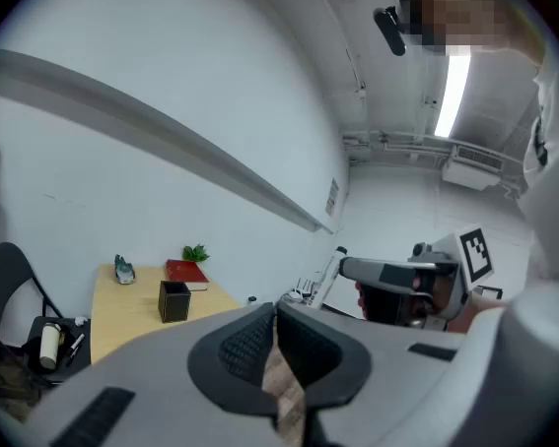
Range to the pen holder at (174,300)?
That's 390 millimetres.

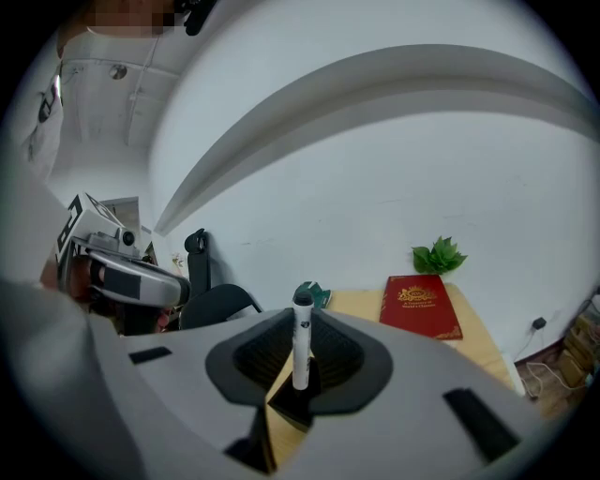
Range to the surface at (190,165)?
That's 671 millimetres.

